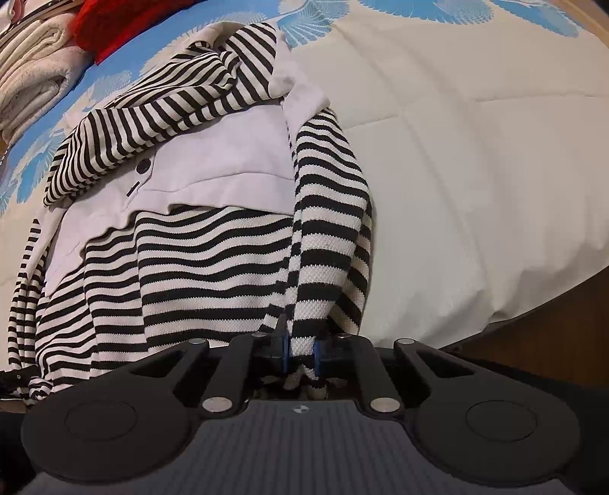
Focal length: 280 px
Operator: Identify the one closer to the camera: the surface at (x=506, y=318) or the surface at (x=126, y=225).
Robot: the surface at (x=506, y=318)
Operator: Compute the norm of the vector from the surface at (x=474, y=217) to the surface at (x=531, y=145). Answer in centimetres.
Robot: 11.6 centimeters
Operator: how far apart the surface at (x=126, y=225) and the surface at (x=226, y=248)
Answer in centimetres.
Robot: 12.2 centimeters
